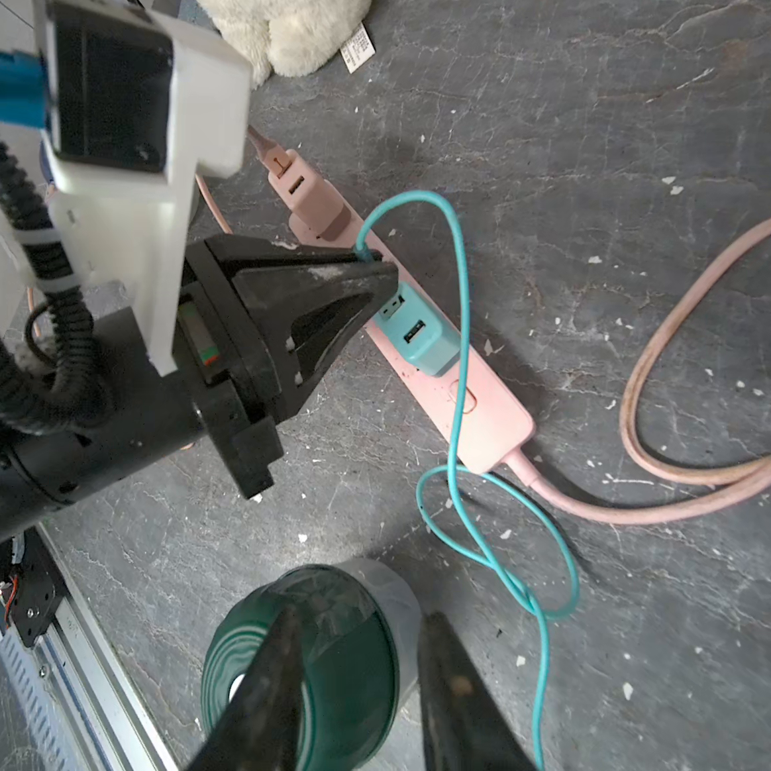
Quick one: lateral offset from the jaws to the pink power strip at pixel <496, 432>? right: 7.0 centimetres
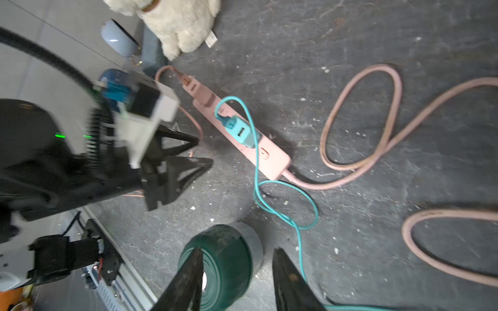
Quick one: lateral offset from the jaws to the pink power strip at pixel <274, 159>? right: 4.9 centimetres
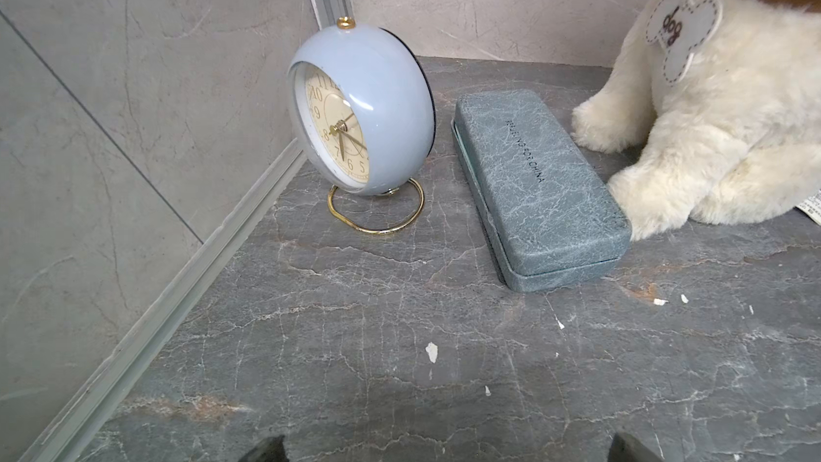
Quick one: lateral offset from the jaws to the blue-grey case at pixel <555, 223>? right: 6.0 centimetres
